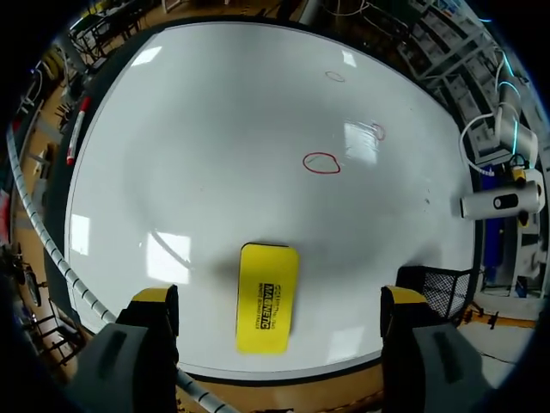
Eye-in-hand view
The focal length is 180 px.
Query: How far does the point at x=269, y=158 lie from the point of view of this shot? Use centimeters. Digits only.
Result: 18.4
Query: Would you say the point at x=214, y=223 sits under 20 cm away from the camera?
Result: yep
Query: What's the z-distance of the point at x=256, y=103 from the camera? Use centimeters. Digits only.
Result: 18.9
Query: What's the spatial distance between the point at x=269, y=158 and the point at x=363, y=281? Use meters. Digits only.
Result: 0.179
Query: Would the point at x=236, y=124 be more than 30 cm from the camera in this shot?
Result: nope
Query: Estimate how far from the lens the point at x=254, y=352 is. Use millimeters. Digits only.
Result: 131
